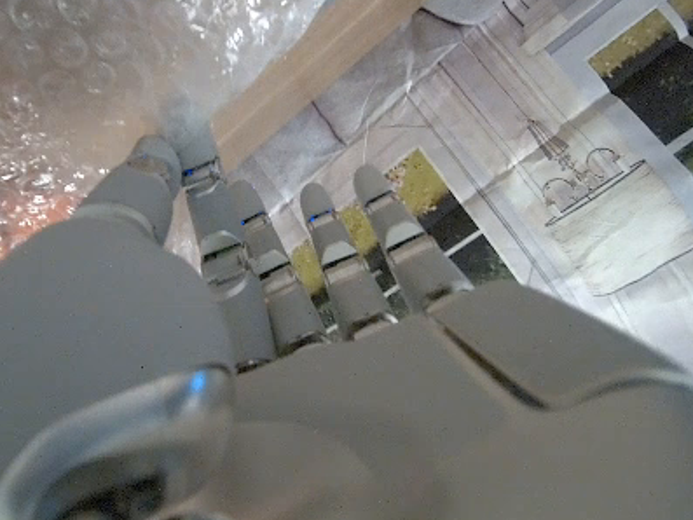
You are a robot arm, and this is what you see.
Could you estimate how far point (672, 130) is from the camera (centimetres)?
About 52.0 centimeters.
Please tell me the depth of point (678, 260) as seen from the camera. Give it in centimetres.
About 52.8 centimeters.
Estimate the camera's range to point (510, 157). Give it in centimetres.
About 53.3 centimeters.
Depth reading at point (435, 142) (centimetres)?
About 54.5 centimeters.
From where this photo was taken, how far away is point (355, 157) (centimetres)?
About 55.6 centimeters.
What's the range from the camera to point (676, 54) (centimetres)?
About 51.8 centimeters.
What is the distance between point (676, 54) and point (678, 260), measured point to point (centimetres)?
About 20.8 centimeters.
